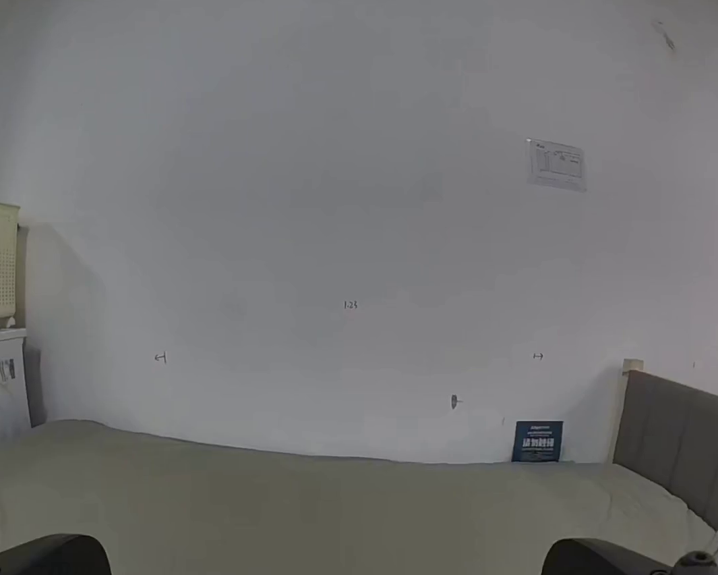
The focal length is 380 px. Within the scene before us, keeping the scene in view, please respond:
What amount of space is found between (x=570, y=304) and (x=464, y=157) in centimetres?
57.8

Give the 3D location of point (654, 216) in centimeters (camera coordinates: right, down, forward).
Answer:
(108.7, -30.8, 115.1)

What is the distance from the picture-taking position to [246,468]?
94.5 cm

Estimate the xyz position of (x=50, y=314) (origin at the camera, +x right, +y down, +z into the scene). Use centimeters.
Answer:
(-122.4, 5.5, 120.0)

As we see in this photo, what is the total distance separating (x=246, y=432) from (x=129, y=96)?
1.35 m

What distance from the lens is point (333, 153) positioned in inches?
46.74

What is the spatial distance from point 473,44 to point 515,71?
17.3cm

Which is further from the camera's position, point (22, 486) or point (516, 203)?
point (516, 203)

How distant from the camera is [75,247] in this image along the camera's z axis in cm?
120.7

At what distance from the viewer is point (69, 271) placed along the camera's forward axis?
1.20m

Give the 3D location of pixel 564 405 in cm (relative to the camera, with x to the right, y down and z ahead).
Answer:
(69.9, 37.0, 113.3)

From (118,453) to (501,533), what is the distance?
1059mm

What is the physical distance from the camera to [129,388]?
1.17 meters

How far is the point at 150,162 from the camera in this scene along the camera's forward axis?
120.6 cm

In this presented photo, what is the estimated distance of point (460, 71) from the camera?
1.19m

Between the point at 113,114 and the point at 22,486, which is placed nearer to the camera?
the point at 22,486

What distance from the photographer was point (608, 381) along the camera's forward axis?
3.710ft

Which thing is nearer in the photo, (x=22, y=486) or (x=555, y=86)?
(x=22, y=486)

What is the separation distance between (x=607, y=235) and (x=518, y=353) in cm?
52.8

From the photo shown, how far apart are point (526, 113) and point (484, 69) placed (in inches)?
8.33

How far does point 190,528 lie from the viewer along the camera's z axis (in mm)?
607
